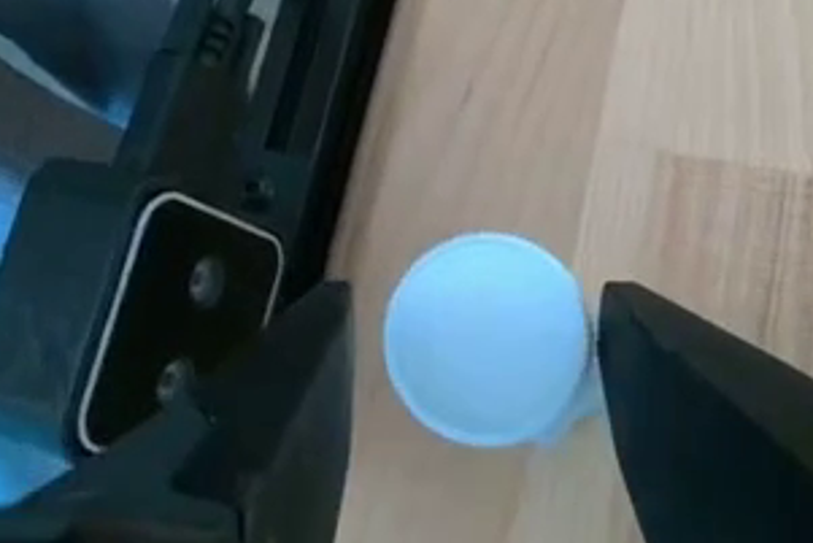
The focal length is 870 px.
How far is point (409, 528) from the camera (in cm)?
16.2
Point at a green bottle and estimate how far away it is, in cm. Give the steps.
Position in the image: (490, 336)
Opposite edges: (470, 233), (503, 446)
Span in pixels = sqrt((503 - 470)^2 + (446 - 233)^2) = 216 px
True span ≈ 2.6 cm
Distance from the camera = focal length * true span / span in pixels = 870 * 2.6 / 216 = 10.5 cm
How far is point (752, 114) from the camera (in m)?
0.16
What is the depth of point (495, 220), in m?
0.17
